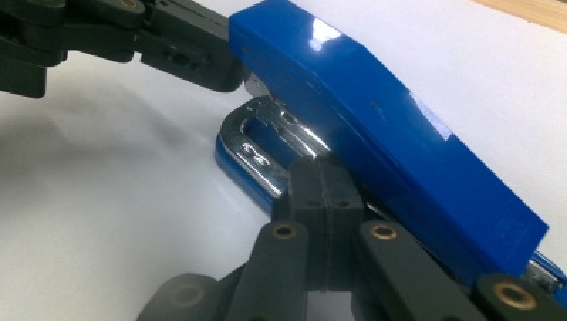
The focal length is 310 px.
Depth estimate for the spot at pixel (209, 24), please. Measure in inches. Answer in JSON.

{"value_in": 4.4}

Depth estimate for the spot at pixel (219, 168), please. Measure in inches. Answer in JSON.

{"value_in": 5.4}

Depth estimate for the spot at pixel (151, 222), please. Measure in inches. Answer in JSON.

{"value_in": 4.8}

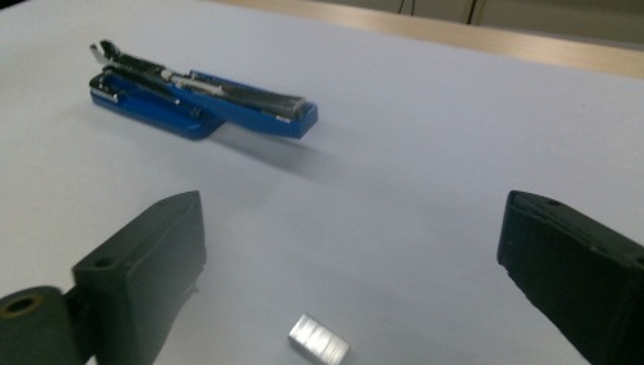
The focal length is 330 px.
Depth estimate for the spot at pixel (186, 166), please. Measure in inches. Answer in JSON.

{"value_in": 8.8}

Depth estimate for the spot at pixel (193, 327), please. Measure in inches. Answer in JSON.

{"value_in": 6.0}

Depth estimate for the spot at pixel (357, 102), please. Measure in inches. Answer in JSON.

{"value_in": 10.2}

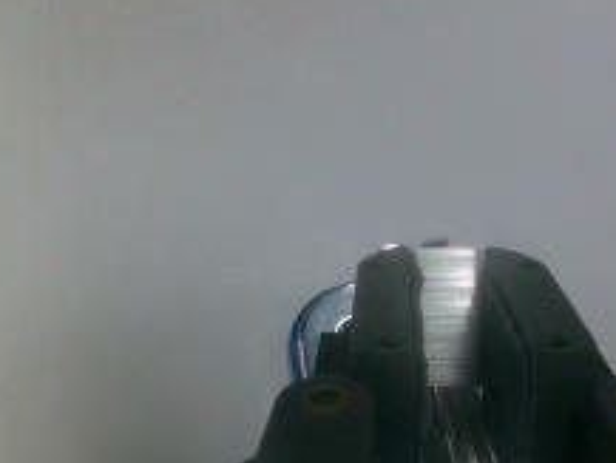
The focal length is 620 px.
Depth estimate for the spot at pixel (554, 49), please. Measure in inches. Answer in JSON.

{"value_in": 7.8}

Depth estimate for the spot at pixel (7, 350), please. Measure in inches. Answer in JSON.

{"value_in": 6.5}

Depth estimate for the spot at pixel (537, 29), please. Measure in inches. Answer in JSON.

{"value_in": 8.0}

